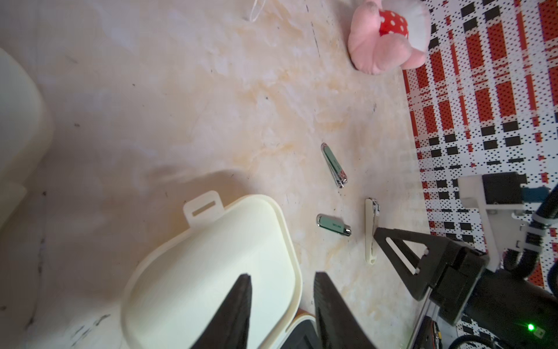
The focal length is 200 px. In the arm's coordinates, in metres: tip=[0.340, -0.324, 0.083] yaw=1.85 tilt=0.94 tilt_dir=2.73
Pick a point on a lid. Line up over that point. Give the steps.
Lid: at (211, 272)
Where the gripper would land: (224, 261)
Offset right in the image ≈ -0.010 m
Offset up in the image ≈ -0.005 m
Image right, in the arm's axes = (cos(yaw), sin(yaw)) = (cos(1.85), sin(1.85)) = (-0.276, 0.961)
Image up, in the arm's axes = (-sin(yaw), cos(yaw)) = (-0.961, -0.276)
Move = offset right × image right + offset up × image up = -0.010 × (-0.276, 0.961) + (-0.005) × (-0.961, -0.276) = (0.008, -0.008) m
New position = tip + move = (0.340, -0.324) + (0.008, -0.008) = (0.348, -0.332) m
Length of the move = √(0.008² + (-0.008)²) = 0.011 m
Lined up before the move (within 0.02 m)? 0.011 < 0.02, so yes
